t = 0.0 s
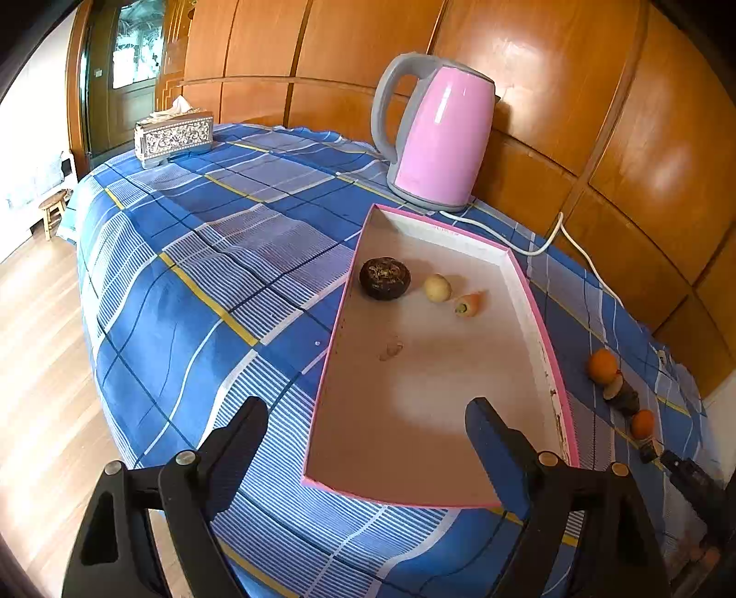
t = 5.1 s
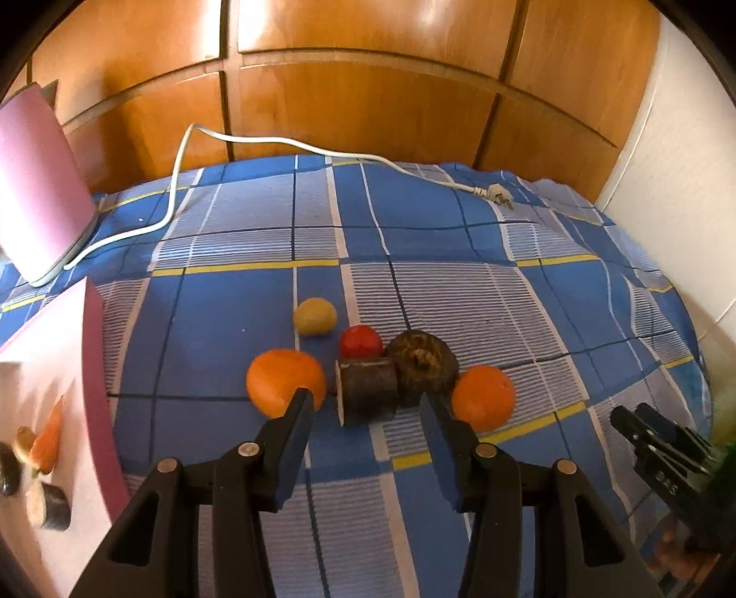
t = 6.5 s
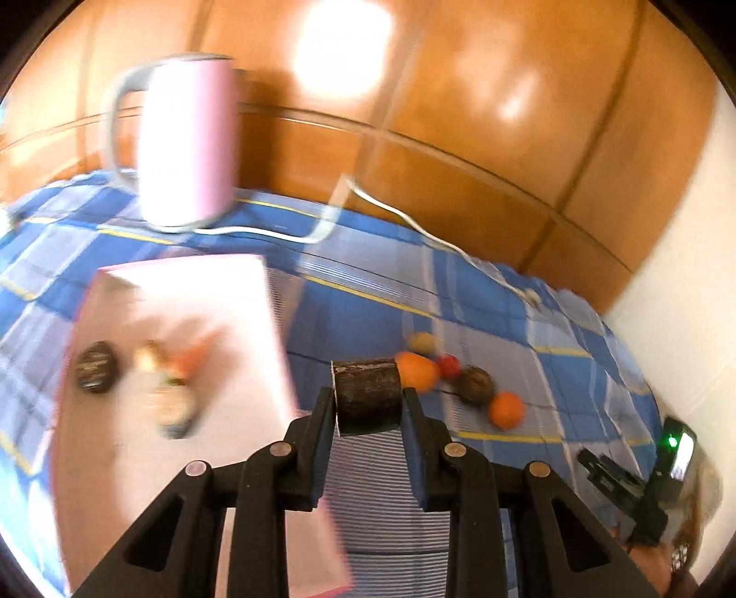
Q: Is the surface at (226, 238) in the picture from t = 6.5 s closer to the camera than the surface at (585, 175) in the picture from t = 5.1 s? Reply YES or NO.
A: YES
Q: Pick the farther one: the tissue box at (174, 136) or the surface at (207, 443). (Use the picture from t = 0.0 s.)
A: tissue box at (174, 136)
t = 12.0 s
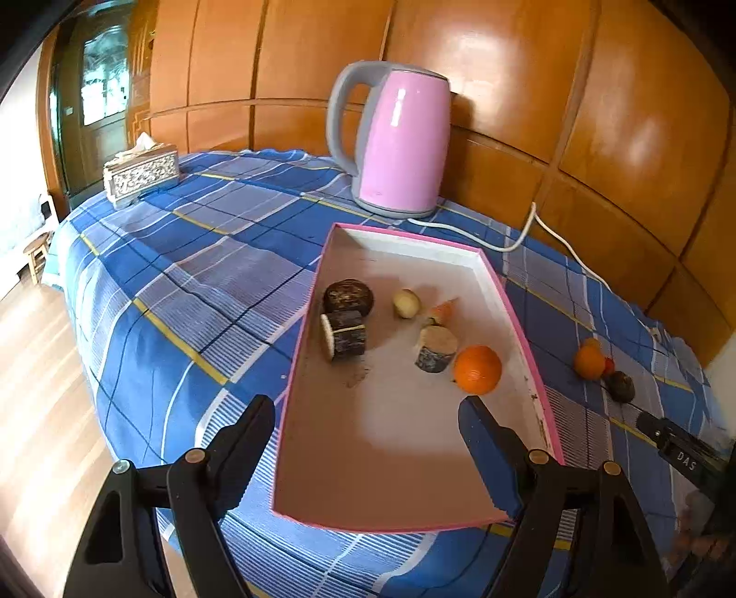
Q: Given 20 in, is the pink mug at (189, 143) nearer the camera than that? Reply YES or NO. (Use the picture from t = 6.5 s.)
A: YES
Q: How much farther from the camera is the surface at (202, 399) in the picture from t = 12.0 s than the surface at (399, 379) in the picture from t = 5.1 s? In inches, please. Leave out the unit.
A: 1.1
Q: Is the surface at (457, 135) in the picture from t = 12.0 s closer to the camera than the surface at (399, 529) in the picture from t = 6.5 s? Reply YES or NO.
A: NO
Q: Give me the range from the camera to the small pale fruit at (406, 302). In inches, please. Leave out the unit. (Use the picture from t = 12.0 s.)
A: 9.6
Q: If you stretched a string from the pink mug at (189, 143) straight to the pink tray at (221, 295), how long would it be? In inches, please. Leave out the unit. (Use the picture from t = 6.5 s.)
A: 7.7
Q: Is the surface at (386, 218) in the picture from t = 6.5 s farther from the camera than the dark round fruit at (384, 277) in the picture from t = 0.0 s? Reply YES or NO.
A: YES
